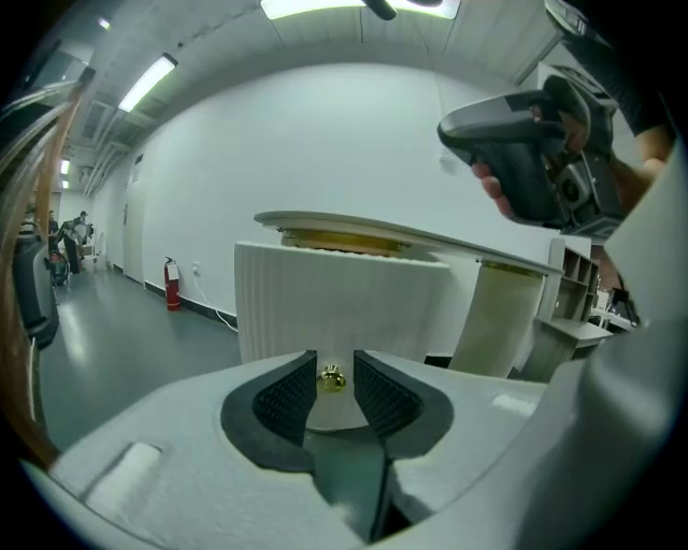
1. What's the depth of the point at (216, 190) in this frame in mm?
975
2. Tell me how far into the scene the point at (276, 178) sits, measured from the camera. I need it in mm.
910
3. How far off is the point at (458, 315) from whoever took this picture in mm?
878
4. Need to know the nearer one: the point at (406, 208) or the point at (210, 312).
point at (406, 208)
5. Depth reading at the point at (272, 161) in mm?
896
6. How far into the scene is the point at (277, 130), counting from the camera in mm?
855
